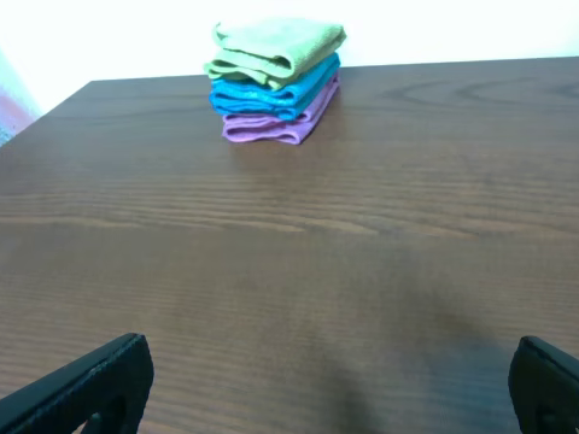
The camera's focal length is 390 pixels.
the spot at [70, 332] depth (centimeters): 30.4
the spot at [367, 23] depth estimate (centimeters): 55.5
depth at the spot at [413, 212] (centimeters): 32.9
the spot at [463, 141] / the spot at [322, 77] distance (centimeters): 18.2
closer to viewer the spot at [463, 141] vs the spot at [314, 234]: spot at [314, 234]
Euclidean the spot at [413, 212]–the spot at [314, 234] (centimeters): 8.7
